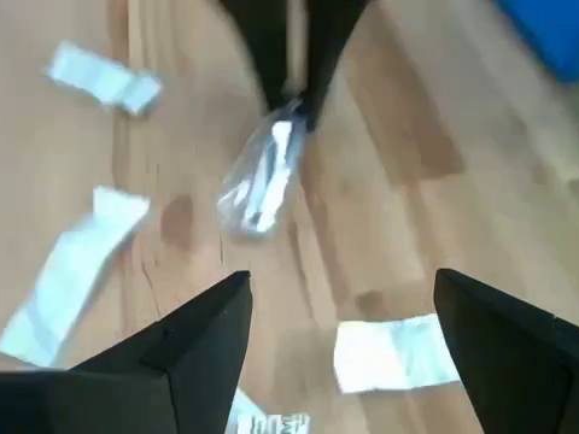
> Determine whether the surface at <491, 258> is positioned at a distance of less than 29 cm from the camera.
Yes.
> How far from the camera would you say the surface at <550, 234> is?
It's 18.1 cm away.
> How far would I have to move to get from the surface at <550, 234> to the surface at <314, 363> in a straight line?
Around 12.8 cm.
